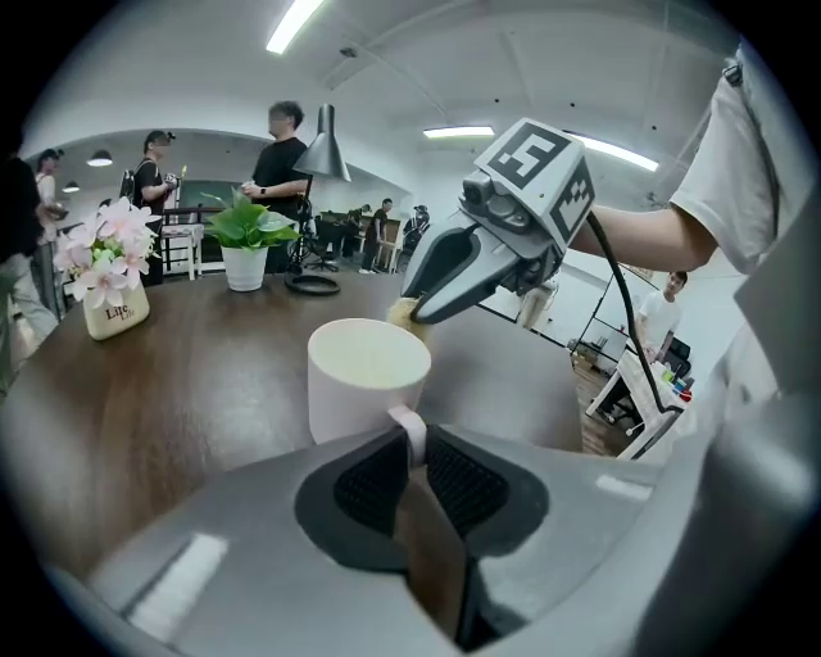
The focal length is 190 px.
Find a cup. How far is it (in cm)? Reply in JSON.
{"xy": [368, 380], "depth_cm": 9.5}
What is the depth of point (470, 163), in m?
3.17
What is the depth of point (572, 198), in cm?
9.4
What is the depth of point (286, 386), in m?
0.18
